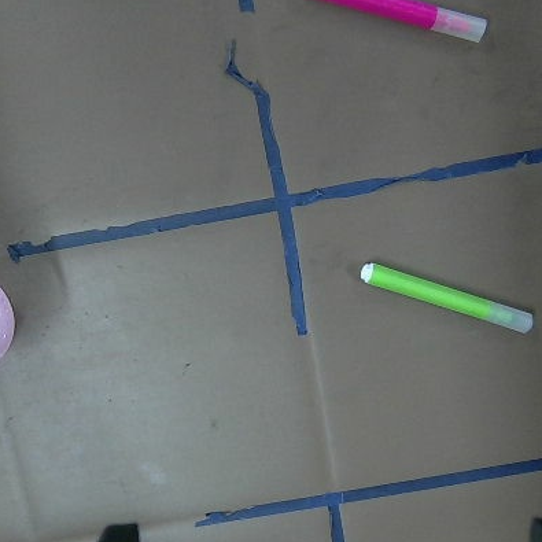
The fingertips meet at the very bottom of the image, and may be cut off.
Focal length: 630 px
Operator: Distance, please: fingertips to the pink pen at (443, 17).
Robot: 15.4 in in a straight line.
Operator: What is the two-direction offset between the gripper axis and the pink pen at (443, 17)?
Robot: Move the gripper 3.8 in right and 9.1 in up.
